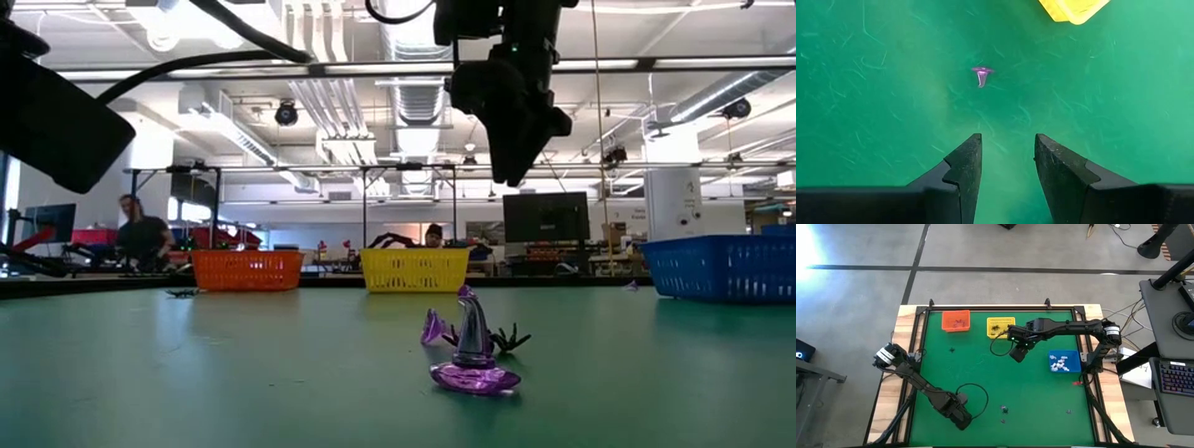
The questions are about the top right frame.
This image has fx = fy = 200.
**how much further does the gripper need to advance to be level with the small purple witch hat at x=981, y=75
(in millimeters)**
126

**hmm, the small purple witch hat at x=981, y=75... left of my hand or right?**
left

